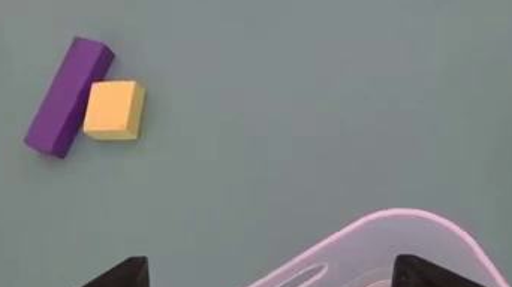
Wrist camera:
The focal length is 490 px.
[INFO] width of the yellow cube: 1.3 in
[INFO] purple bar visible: Y
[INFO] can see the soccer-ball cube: N
